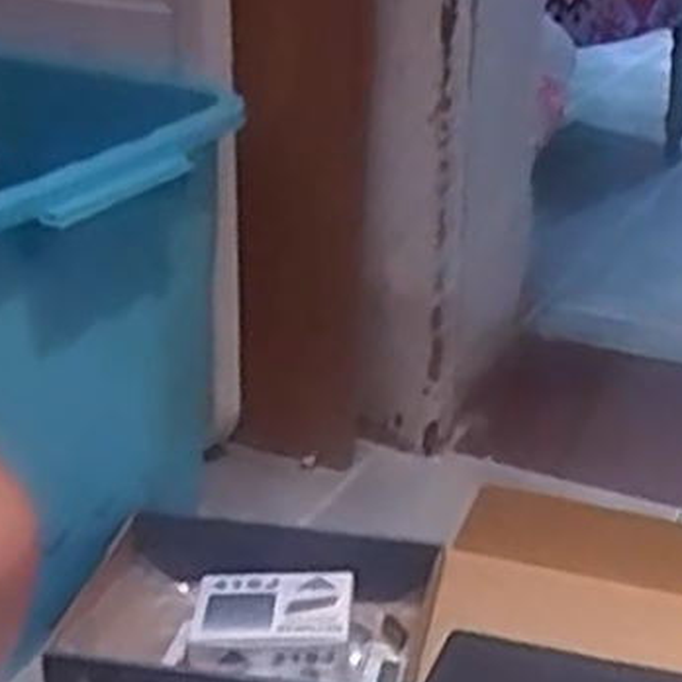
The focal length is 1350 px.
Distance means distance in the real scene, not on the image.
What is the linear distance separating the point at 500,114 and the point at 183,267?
58.6cm

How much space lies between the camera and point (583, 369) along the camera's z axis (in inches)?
62.47

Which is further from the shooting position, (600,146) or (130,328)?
(600,146)

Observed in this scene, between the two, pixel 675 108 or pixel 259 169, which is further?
pixel 675 108

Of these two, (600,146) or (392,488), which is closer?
(392,488)

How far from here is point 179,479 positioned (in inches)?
49.85

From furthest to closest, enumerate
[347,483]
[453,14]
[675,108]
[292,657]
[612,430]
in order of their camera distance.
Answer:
[675,108] → [612,430] → [347,483] → [453,14] → [292,657]

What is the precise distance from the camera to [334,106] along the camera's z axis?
51.90 inches

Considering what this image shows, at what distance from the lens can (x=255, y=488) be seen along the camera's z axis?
1.311m

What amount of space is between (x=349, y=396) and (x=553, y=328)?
0.439 metres

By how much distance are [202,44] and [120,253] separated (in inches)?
10.06

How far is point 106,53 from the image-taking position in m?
1.174

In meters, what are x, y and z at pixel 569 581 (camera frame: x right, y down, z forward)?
(0.177, 0.187, 1.033)

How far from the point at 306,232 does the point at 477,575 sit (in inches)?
18.40

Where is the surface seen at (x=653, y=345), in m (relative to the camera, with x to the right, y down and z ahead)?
(0.380, 0.005, 1.615)

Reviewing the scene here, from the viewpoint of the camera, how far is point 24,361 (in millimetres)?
939

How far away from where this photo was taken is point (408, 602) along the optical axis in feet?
3.479

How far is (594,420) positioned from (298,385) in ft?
1.199

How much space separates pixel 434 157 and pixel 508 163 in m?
0.382

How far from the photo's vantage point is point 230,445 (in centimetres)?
134.4

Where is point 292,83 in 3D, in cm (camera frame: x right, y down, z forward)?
(-4.6, -25.2, 134.3)

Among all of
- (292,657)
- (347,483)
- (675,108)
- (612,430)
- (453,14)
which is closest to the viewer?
(292,657)

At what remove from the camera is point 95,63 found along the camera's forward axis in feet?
3.859
